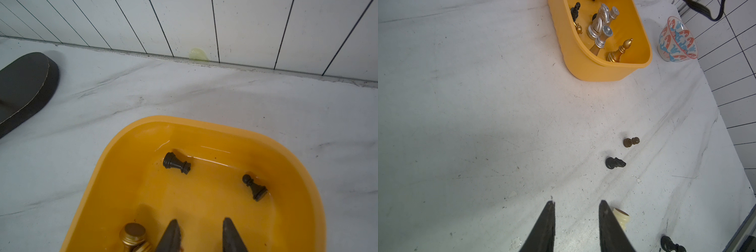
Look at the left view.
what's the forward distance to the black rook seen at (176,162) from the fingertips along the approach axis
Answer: 8.5 cm.
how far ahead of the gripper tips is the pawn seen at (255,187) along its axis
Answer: 6.2 cm.
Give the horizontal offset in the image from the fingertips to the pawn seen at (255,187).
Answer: Right: 5.3 cm.
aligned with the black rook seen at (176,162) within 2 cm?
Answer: No.
